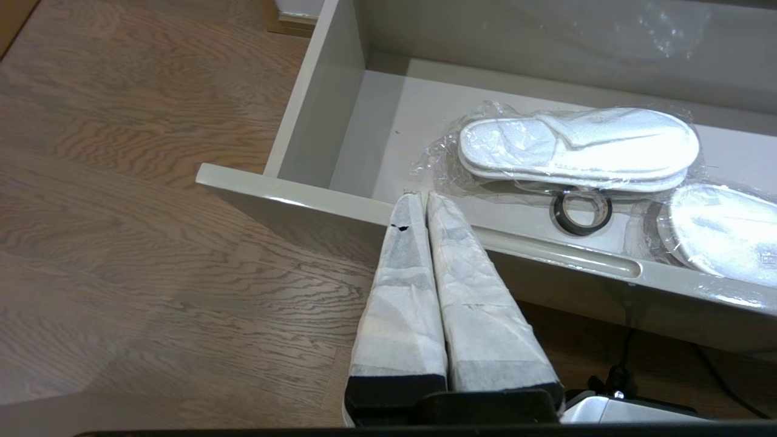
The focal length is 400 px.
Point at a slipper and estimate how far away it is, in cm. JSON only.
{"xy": [624, 149], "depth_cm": 46.7}
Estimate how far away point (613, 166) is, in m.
0.465
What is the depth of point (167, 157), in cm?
104.6
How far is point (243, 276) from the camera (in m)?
0.940
